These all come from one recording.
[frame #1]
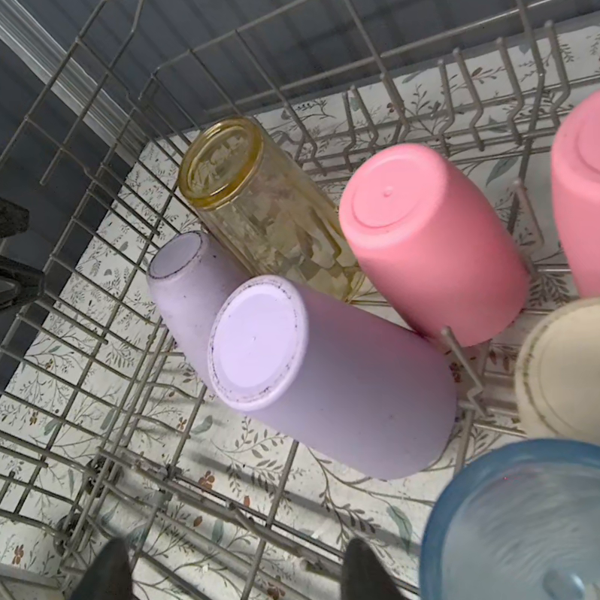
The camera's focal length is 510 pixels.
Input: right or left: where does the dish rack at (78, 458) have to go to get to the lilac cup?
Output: right
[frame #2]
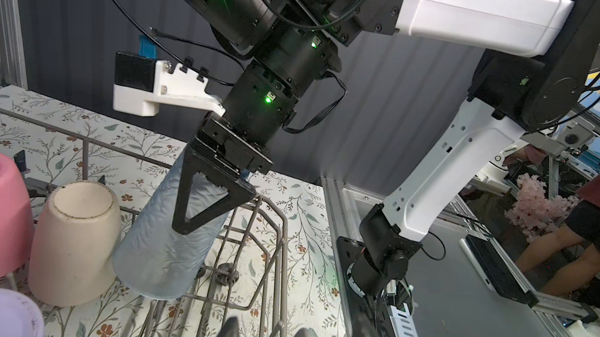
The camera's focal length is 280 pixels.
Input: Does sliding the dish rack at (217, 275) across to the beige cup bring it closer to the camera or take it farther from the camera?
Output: closer
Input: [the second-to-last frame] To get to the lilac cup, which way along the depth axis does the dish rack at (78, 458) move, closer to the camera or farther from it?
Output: closer
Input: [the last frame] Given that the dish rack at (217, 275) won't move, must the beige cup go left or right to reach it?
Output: right
